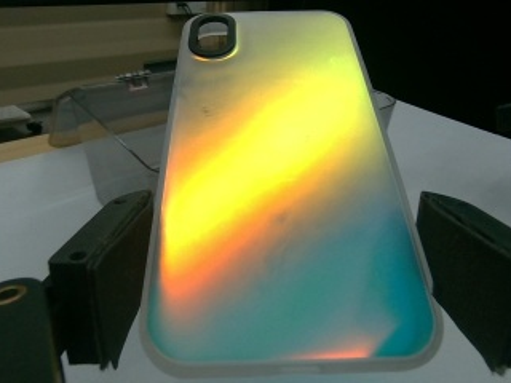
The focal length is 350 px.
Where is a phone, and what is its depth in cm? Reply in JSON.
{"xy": [288, 283], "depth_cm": 8.2}
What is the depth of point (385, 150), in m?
0.105
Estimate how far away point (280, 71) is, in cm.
14.5
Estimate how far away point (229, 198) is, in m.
0.094
